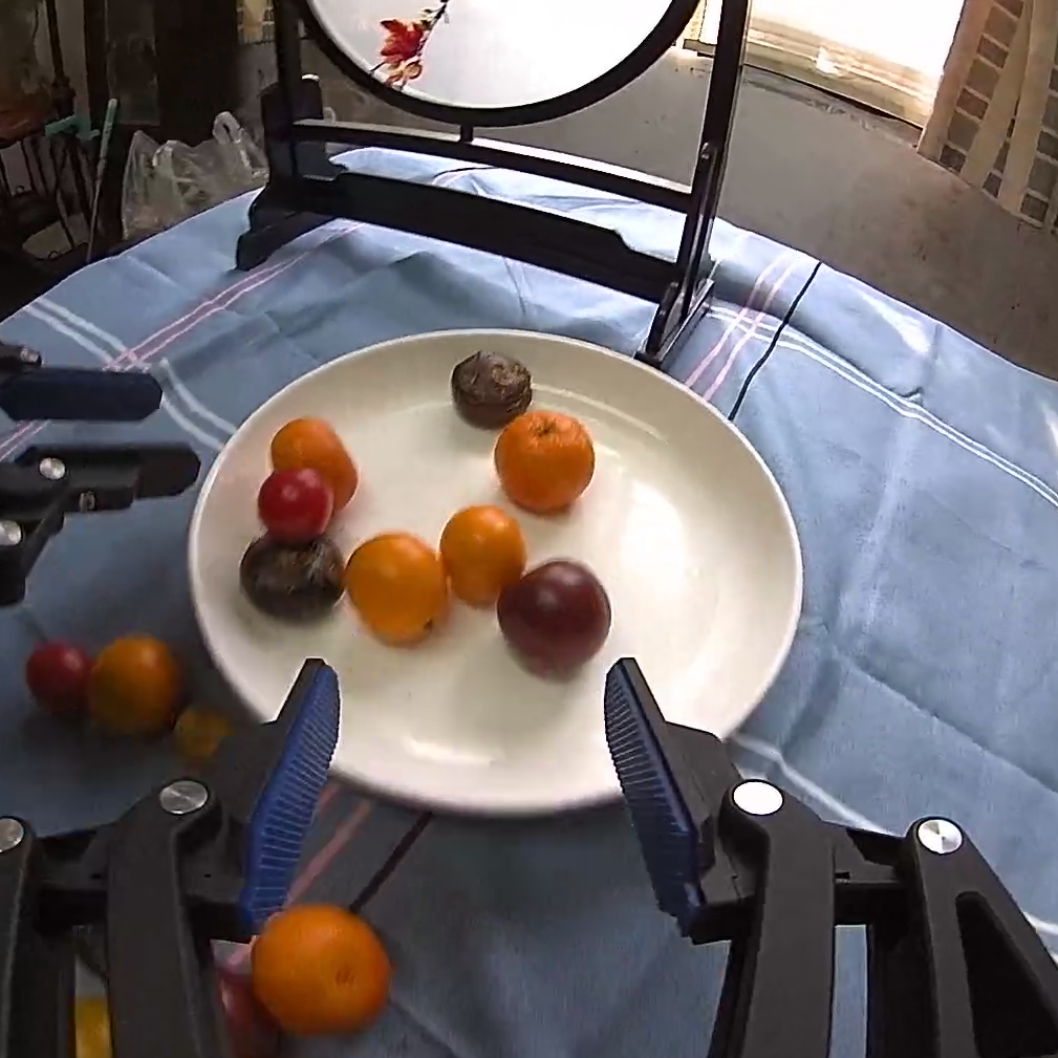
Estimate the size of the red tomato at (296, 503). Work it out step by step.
Physical span ≈ 2.8 cm
Endpoints: (296, 469), (296, 543)
Span in pixels = 543 - 469 = 74 px
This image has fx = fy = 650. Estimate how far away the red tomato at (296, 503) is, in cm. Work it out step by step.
Distance from the camera = focal length · physical span / span in pixels = 650 · 2.8 / 74 = 24.6 cm
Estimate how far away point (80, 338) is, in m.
0.403
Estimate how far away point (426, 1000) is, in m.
0.160
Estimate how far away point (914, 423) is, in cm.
36.8
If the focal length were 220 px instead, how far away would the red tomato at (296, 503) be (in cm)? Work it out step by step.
Distance from the camera = focal length · physical span / span in pixels = 220 · 2.8 / 74 = 8.3 cm
